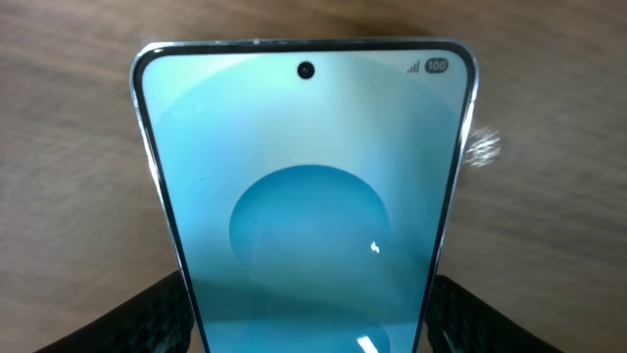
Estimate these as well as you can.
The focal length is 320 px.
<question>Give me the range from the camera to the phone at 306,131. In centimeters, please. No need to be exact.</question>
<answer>6 centimetres</answer>
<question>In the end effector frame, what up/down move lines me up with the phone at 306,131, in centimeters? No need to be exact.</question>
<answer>up by 5 centimetres</answer>
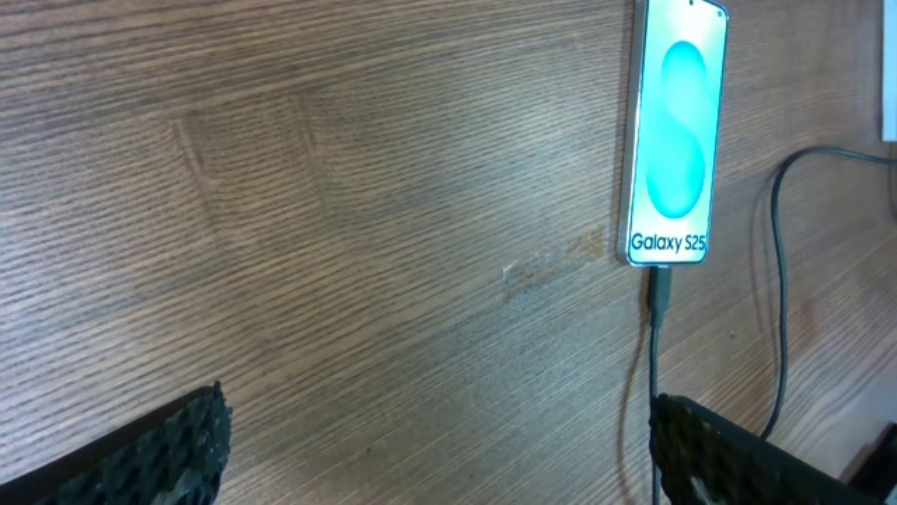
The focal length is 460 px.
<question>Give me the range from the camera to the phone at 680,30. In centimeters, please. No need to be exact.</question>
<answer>23 centimetres</answer>
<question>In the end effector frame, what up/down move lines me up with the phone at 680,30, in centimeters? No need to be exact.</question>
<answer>up by 7 centimetres</answer>
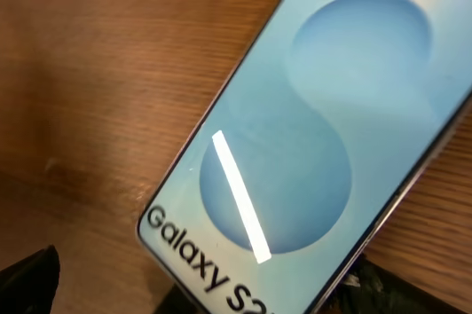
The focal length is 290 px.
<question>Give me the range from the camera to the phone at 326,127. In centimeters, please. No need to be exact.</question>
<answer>10 centimetres</answer>
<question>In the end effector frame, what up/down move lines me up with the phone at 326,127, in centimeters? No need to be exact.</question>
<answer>up by 4 centimetres</answer>
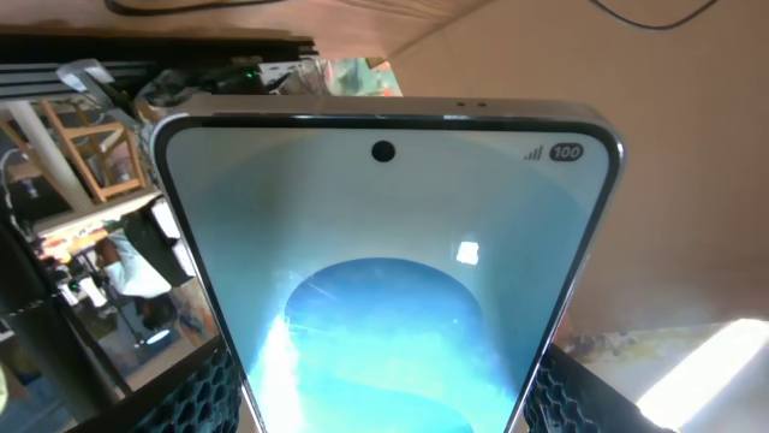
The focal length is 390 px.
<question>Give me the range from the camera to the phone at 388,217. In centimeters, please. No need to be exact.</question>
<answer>7 centimetres</answer>
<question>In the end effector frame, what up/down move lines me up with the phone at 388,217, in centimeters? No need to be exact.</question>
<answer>up by 4 centimetres</answer>
